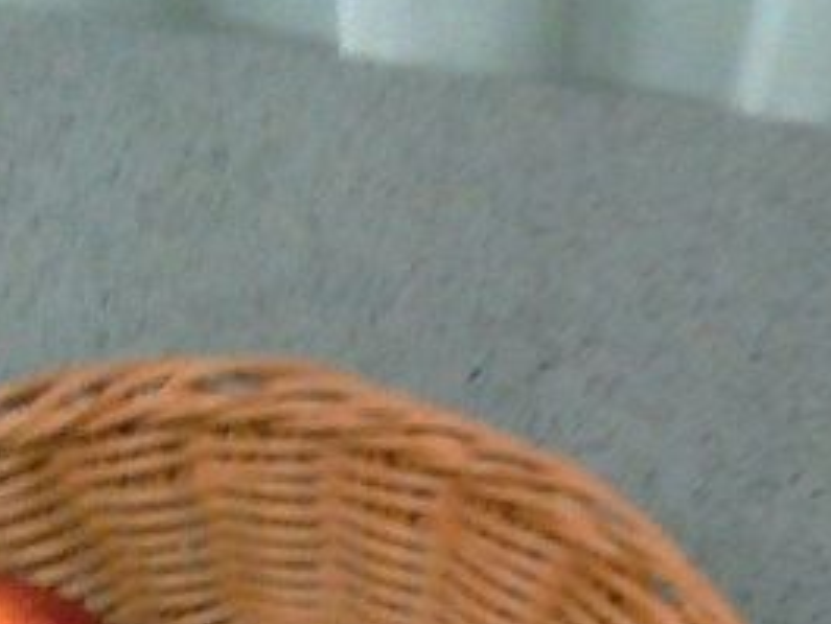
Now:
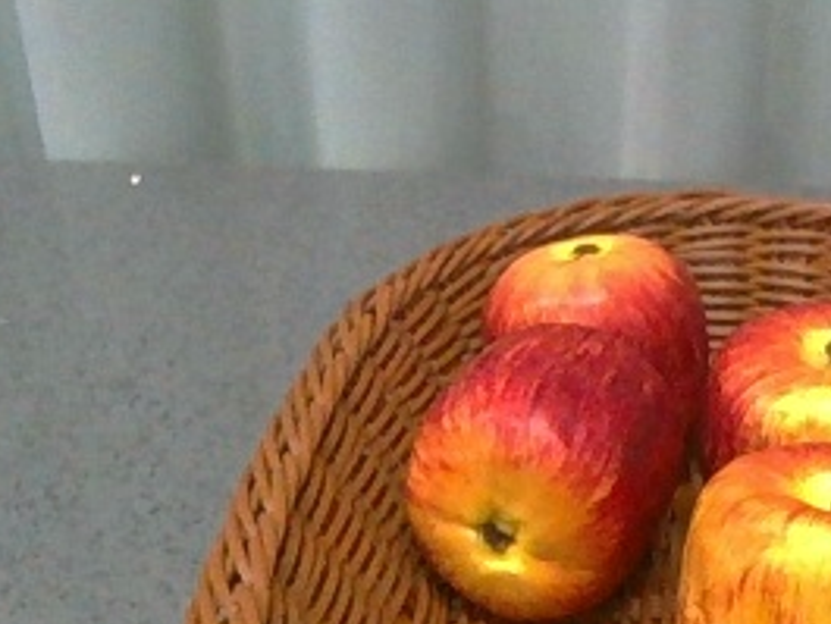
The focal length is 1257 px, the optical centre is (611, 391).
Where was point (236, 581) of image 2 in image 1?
out of view
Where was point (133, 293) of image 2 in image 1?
out of view
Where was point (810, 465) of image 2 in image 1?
out of view
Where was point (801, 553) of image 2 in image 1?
out of view
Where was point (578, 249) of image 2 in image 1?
out of view
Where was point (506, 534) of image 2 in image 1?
out of view
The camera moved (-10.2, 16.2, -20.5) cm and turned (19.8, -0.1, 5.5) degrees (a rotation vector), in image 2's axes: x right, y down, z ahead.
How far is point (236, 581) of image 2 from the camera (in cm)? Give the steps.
Match in image 1: out of view, so can't triangulate
Depth by eye: about 25.9 cm
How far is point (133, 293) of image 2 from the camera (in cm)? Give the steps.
Match in image 1: out of view, so can't triangulate
Depth by eye: about 52.2 cm
